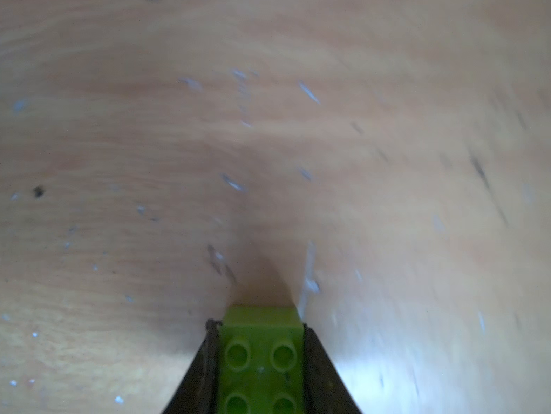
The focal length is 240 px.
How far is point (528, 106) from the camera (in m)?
0.10
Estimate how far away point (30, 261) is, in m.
0.11
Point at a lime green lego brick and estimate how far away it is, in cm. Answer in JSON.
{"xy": [261, 332], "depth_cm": 8.1}
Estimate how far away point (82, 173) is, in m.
0.11
